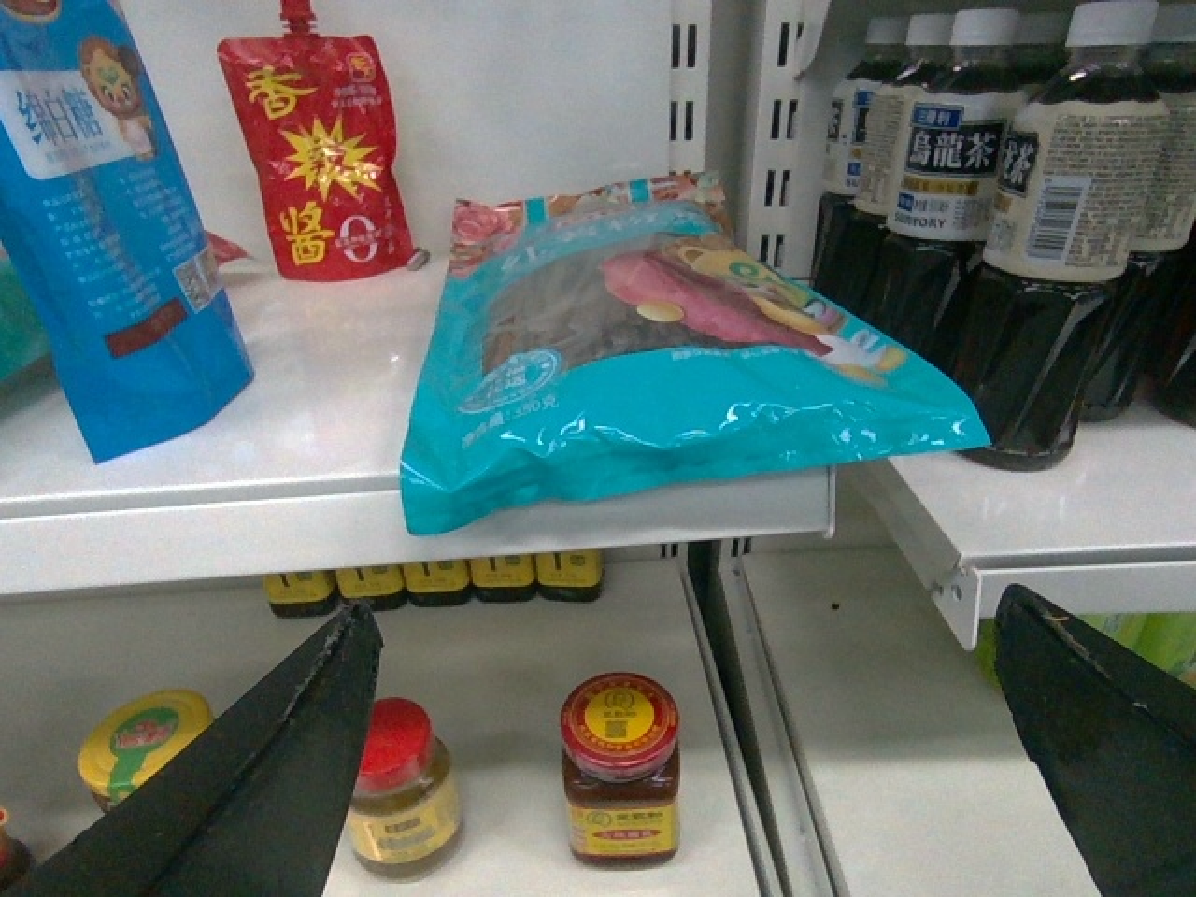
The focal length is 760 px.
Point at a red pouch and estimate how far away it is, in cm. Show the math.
Pixel: (309, 92)
Endpoints: (253, 159), (393, 119)
Apparent size = sqrt((393 - 253)^2 + (159 - 119)^2) = 146 px
Physical size ≈ 9.4 cm
Distance from the camera = focal length * physical size / apparent size = 760 * 9.4 / 146 = 48.9 cm
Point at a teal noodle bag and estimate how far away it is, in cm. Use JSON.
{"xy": [617, 354], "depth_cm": 28.8}
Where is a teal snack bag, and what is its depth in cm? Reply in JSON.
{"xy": [101, 232], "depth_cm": 28.0}
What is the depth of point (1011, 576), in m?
0.33
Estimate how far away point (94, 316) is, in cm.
28.1
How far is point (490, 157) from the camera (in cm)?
55.4
